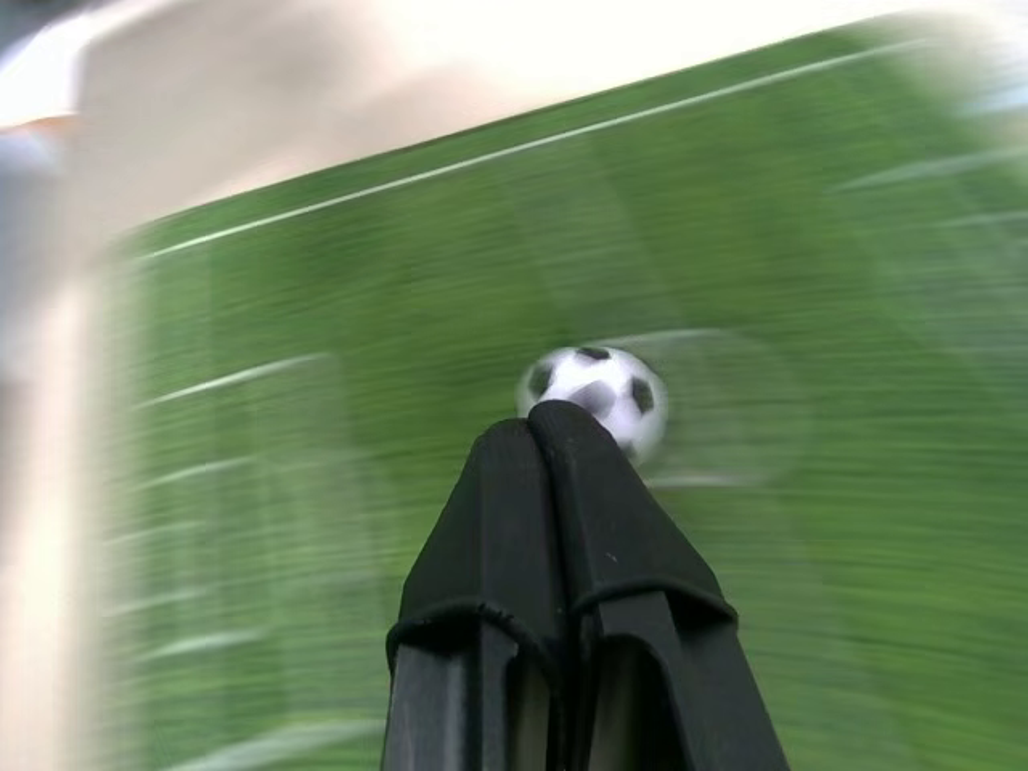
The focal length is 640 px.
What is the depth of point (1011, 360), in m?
0.13
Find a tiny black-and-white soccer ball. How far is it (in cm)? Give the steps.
Position in the image: (604, 381)
Endpoints: (530, 366), (666, 421)
Apparent size = √((666 - 530)² + (421 - 366)²) = 147 px
True size ≈ 3.0 cm
Depth = focal length · true size / apparent size = 640 · 3.0 / 147 = 13.1 cm
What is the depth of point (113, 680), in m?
0.12
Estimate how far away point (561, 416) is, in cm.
8.8
